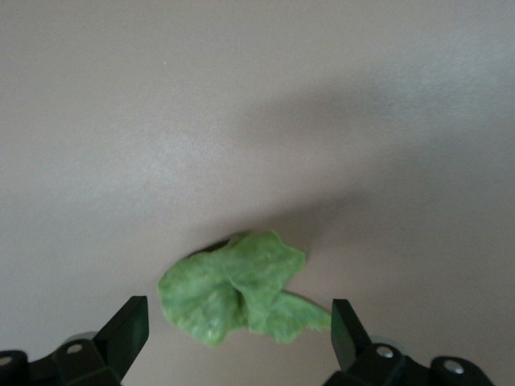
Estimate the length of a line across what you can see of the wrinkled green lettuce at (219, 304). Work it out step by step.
Actual span ≈ 9.7 cm
Edges: (170, 322), (289, 279)
Span in the image = √((289 - 170)² + (322 - 279)²) = 127 px
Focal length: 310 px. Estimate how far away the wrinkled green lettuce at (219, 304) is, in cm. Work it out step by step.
Depth = focal length × actual span / span in the image = 310 × 9.7 / 127 = 23.7 cm
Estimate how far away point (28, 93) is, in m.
0.225
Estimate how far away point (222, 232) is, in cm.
24.3
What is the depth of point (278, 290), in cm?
23.5
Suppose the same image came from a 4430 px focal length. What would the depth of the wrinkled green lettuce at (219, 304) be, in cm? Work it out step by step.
Depth = focal length × actual span / span in the image = 4430 × 9.7 / 127 = 338.4 cm
